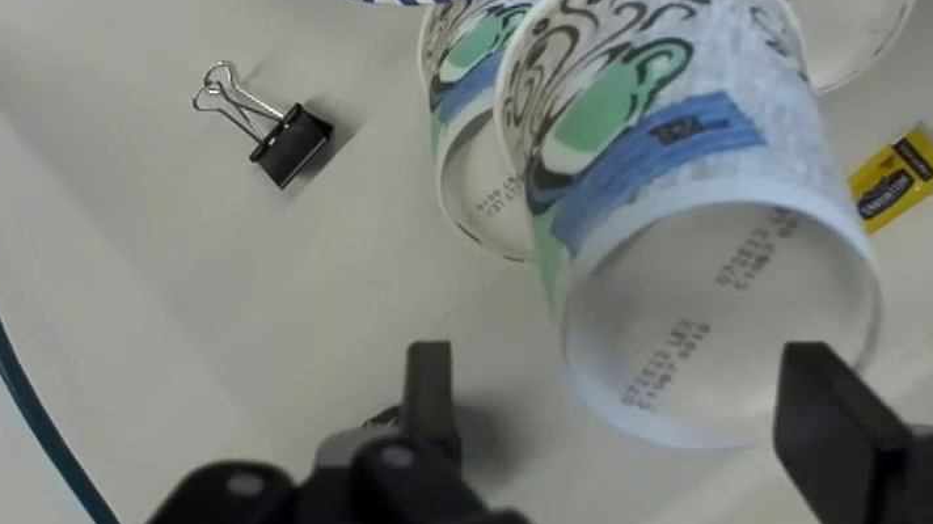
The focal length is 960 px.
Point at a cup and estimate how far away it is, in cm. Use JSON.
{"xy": [705, 261], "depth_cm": 18.1}
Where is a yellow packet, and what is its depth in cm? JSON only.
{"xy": [908, 169], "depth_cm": 40.5}
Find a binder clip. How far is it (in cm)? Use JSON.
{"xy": [286, 147], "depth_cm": 40.7}
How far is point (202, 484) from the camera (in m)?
0.116
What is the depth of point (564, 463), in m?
0.516
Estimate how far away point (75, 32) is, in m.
0.395
